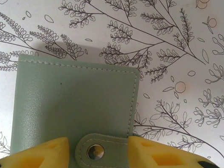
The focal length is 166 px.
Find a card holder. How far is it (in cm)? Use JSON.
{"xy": [74, 102], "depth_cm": 9.5}
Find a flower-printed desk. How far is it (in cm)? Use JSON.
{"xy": [180, 39], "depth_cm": 12.2}
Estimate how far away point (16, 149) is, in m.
0.093
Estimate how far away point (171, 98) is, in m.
0.125
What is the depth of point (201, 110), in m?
0.130
